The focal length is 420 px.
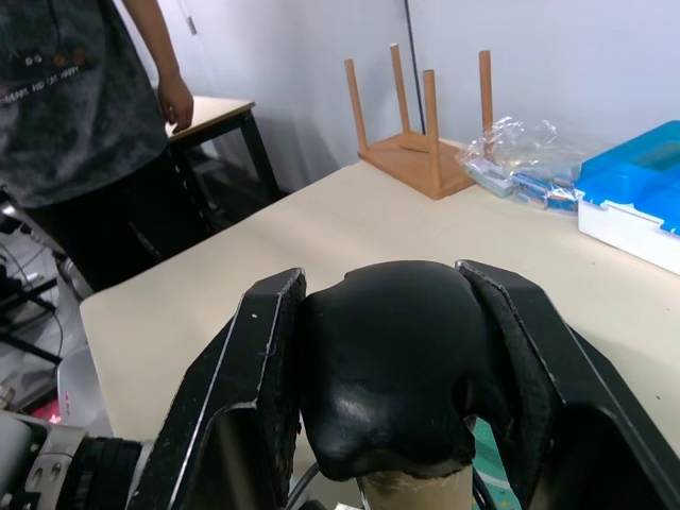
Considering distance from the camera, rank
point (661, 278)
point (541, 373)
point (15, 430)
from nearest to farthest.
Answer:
point (541, 373), point (15, 430), point (661, 278)

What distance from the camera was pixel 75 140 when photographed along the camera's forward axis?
2.965 ft

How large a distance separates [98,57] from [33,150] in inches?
9.59

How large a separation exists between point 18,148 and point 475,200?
0.937m

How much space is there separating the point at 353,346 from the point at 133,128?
3.407 ft

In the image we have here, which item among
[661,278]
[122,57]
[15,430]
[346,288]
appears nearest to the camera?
[346,288]

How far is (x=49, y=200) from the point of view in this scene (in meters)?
0.941

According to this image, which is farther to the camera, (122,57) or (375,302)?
(122,57)

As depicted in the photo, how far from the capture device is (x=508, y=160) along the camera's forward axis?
26.77 inches

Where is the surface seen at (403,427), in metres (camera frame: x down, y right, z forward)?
(0.027, 0.010, 0.064)

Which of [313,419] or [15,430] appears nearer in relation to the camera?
[313,419]

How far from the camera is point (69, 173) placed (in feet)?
3.021

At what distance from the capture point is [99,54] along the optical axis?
863mm

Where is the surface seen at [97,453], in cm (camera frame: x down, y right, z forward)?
(14.0, -16.9, 28.4)

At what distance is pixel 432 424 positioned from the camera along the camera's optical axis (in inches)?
2.54

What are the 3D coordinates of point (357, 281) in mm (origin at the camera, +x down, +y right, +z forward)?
(6, 3, 88)

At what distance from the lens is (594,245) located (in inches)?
20.72

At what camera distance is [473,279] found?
8.8 centimetres

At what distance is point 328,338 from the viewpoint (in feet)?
0.251

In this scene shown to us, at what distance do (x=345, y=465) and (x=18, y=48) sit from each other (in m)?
1.042

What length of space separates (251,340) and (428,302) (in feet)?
0.108

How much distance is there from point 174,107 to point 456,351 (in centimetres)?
106.9
